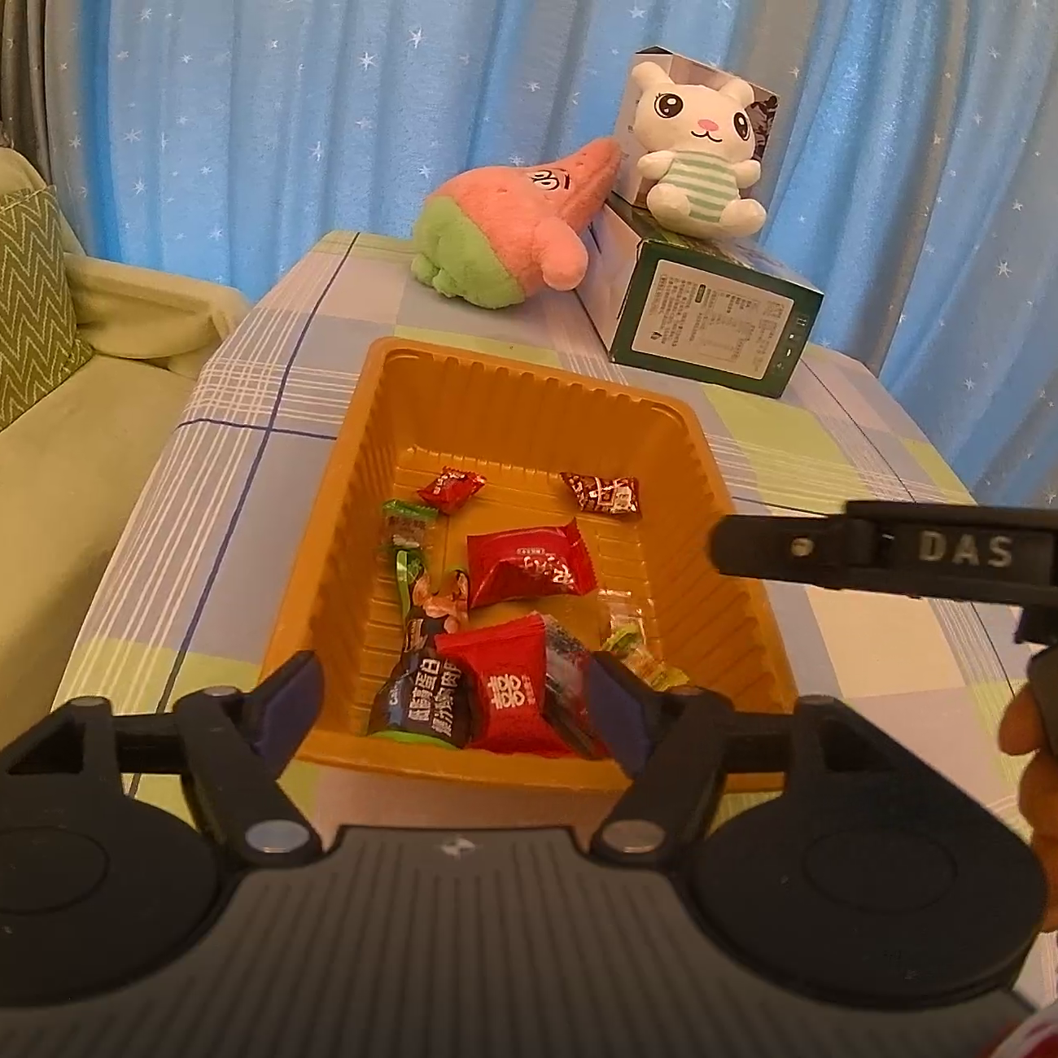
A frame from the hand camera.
**Question:** Which way must the camera pan, left or right, for the green box at x=723, y=313 to leave the frame without ever passing the middle?
**Answer:** left

**Question:** A caption banner slides in from one edge of the photo. From which edge, top or bottom, must it come to cover the pink plush at x=519, y=215 before the red packet at x=546, y=560?
**Answer:** top

